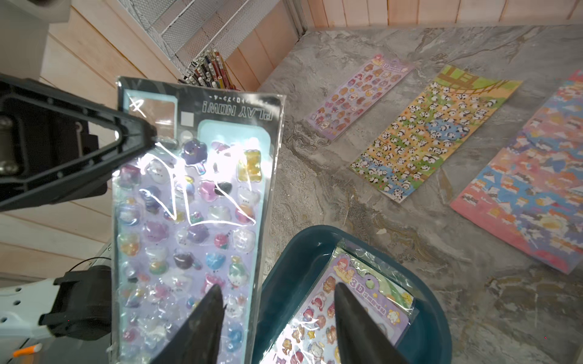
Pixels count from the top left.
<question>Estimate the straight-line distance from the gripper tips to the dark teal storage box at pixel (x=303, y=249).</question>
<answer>177 mm</answer>
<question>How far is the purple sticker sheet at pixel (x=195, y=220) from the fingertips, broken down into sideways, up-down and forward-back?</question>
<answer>left: 50 mm / up: 14 mm / forward: 34 mm</answer>
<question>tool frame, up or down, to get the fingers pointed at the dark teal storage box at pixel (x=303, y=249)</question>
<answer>down</answer>
